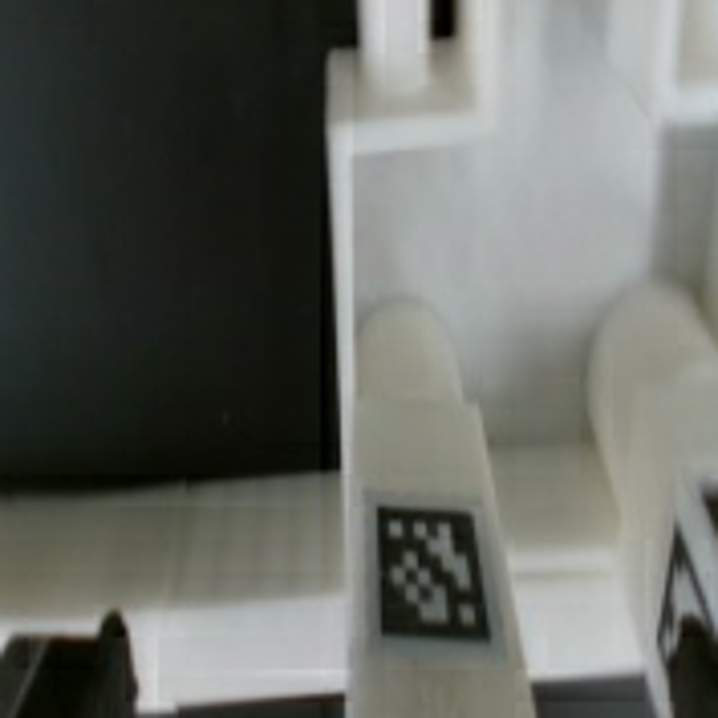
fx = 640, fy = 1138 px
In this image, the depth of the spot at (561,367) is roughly 18.1 centimetres.
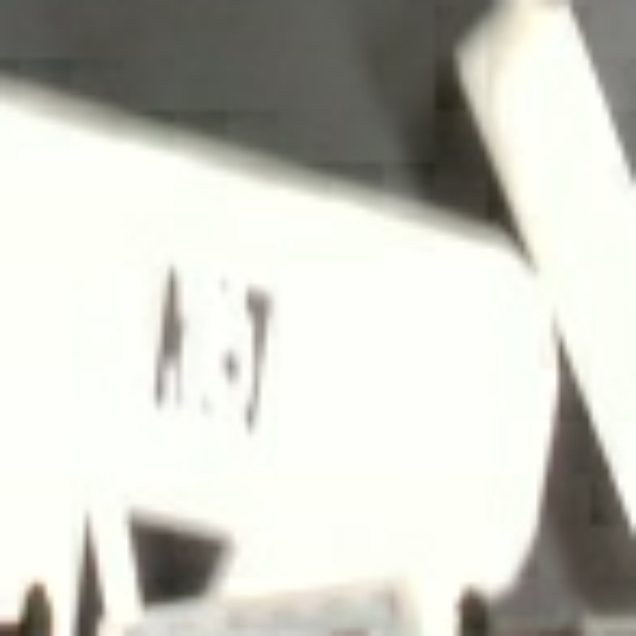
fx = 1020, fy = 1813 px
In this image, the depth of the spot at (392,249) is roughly 18.6 centimetres.
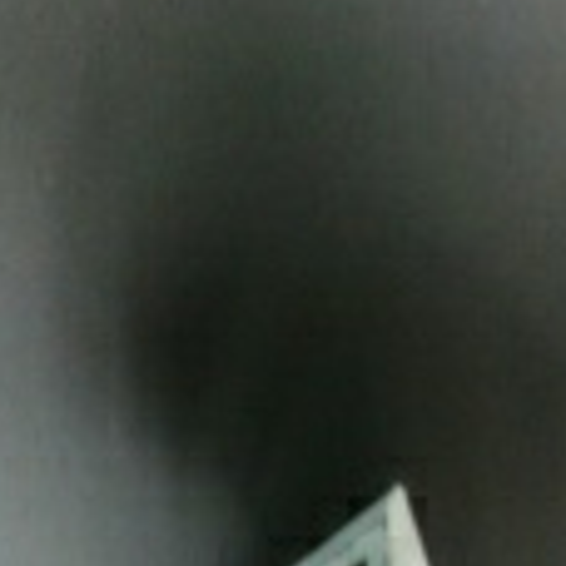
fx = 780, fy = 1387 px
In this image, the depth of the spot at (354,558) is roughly 9.0 centimetres.
